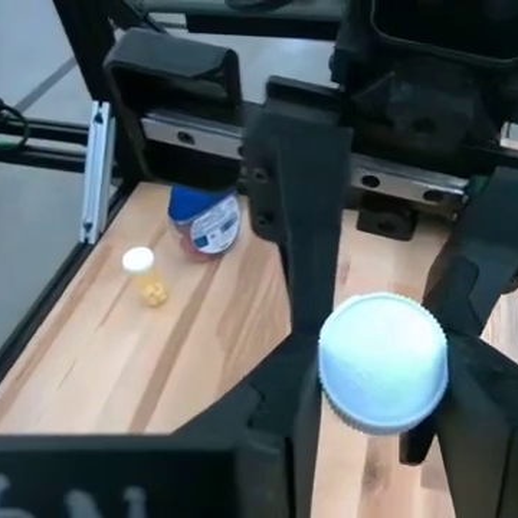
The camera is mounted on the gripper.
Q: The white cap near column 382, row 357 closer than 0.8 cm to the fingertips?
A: no
